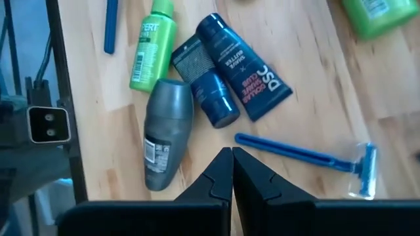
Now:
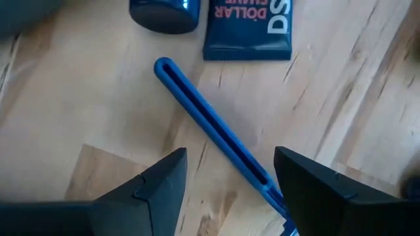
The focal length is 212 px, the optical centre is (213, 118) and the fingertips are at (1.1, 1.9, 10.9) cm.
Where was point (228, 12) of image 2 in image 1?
[248, 97]
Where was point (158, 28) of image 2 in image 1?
[227, 124]
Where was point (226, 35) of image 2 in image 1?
[255, 105]
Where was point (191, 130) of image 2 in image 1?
[271, 158]
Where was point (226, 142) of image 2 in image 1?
[292, 153]
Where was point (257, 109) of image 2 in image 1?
[296, 126]
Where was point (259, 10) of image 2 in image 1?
[261, 86]
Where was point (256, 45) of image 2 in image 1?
[272, 98]
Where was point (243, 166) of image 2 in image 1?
[311, 159]
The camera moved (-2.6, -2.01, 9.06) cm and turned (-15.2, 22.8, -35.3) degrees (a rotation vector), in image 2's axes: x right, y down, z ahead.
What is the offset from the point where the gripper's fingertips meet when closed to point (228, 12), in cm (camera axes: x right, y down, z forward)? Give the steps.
Match in image 1: (248, 97)
Lens distortion: small
Without the rotation = (248, 97) rotated by (15.2, -22.8, 35.3) degrees = (191, 40)
Shift in x = 191 - 228 = -37 px
Pixels from centre = 191 - 213 = -22 px
Depth = (focal length × move right - pixels from centre × move ahead) / shift = (212 × (-2.6) - (-22) × 9.06) / (-37) = (-551.2 - (-199.32)) / (-37) = -351.88 / (-37) = 9.5 cm
Right of the camera = (x - centre x) × depth / focal length = (228 - 213) × 9.5 / 212 = 0.7 cm
Down from the camera = (y - centre y) × depth / focal length = (12 - 118) × 9.5 / 212 = -4.8 cm
Offset = (right, down, depth) - fingertips = (0.7, -4.8, 9.5) - (1.1, 1.9, 10.9) = (-0.4, -6.7, -1.4) cm
Would closing now pinch that exact spot? no
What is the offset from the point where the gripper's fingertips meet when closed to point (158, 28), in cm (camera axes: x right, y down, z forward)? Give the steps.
Match in image 1: (227, 124)
Lens distortion: small, but the parallax is too slight for a reliable depth
Depth ≈ 9.6 cm
Right of the camera = (x - centre x) × depth / focal length = (158 - 213) × 9.6 / 212 = -2.5 cm
Down from the camera = (y - centre y) × depth / focal length = (28 - 118) × 9.6 / 212 = -4.1 cm
Offset = (right, down, depth) - fingertips = (-2.5, -4.1, 9.6) - (1.1, 1.9, 10.9) = (-3.6, -6.0, -1.3) cm
Would closing now pinch that exact spot? no
